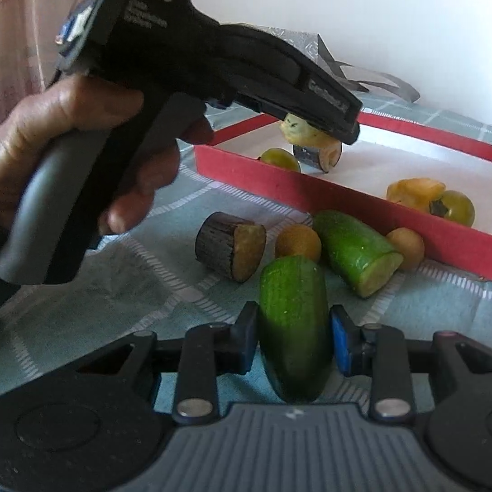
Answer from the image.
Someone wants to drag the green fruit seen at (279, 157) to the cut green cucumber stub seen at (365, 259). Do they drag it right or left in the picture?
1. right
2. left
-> 1
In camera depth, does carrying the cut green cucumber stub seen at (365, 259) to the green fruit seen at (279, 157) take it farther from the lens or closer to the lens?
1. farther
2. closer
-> 1
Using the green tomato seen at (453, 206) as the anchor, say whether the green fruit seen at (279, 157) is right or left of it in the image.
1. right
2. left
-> 2
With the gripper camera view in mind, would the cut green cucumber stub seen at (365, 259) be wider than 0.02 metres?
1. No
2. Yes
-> 2
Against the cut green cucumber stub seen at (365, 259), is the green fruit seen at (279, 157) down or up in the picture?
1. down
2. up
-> 2
